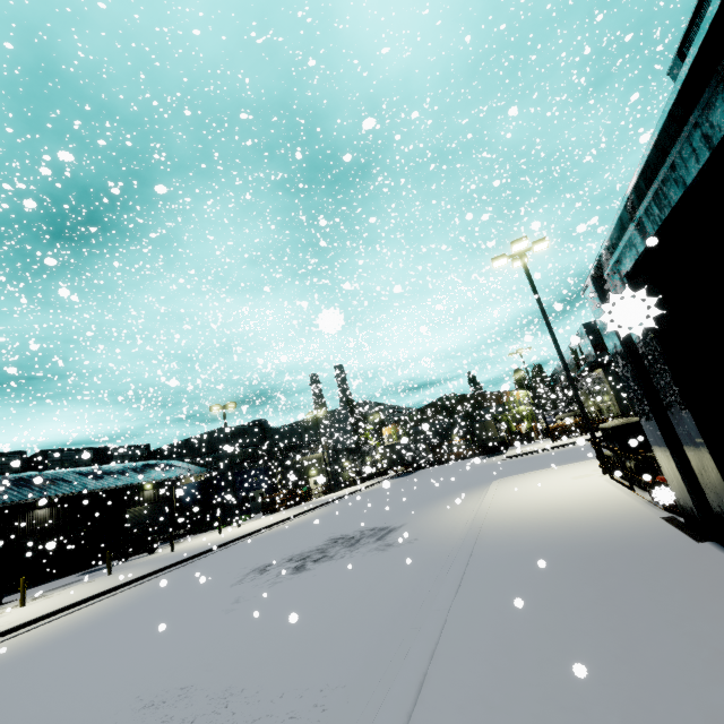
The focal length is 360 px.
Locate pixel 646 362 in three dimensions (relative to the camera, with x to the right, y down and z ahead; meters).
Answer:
(5.15, 0.01, 6.56)

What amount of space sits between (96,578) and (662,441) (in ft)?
83.7

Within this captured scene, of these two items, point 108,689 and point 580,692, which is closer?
point 580,692

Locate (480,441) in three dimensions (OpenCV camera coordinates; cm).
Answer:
(1384, 934, 4238)

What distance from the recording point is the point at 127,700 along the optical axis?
19.2ft

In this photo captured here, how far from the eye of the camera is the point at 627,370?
702cm

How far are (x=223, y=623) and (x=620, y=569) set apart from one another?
26.9ft

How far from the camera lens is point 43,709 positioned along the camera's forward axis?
6285 millimetres

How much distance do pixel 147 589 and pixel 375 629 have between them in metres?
12.8

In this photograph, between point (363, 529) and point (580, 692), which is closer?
point (580, 692)

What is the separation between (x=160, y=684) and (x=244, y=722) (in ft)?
8.73

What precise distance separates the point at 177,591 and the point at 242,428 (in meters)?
32.1

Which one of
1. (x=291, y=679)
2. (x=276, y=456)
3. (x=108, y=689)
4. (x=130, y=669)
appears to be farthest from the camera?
(x=276, y=456)

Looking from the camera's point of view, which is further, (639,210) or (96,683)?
(96,683)

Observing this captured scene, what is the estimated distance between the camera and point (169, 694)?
5.76 m

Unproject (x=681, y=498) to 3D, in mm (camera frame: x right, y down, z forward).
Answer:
(5773, 2462, 6539)

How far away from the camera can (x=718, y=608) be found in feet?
13.4

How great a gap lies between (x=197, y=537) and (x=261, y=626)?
27036mm

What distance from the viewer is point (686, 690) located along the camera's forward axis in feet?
10.1

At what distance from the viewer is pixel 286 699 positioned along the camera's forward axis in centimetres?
483

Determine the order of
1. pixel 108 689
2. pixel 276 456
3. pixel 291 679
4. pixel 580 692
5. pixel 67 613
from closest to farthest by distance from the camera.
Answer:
1. pixel 580 692
2. pixel 291 679
3. pixel 108 689
4. pixel 67 613
5. pixel 276 456

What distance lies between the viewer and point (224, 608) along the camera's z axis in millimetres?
9547

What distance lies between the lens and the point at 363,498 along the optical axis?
30.3m
